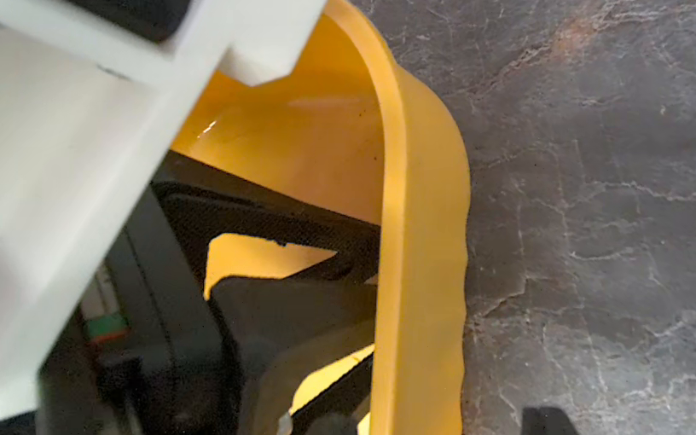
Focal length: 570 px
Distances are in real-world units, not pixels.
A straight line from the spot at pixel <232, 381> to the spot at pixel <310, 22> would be 7cm long.
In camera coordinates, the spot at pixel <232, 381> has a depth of 13cm.
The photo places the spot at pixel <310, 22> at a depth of 11cm.
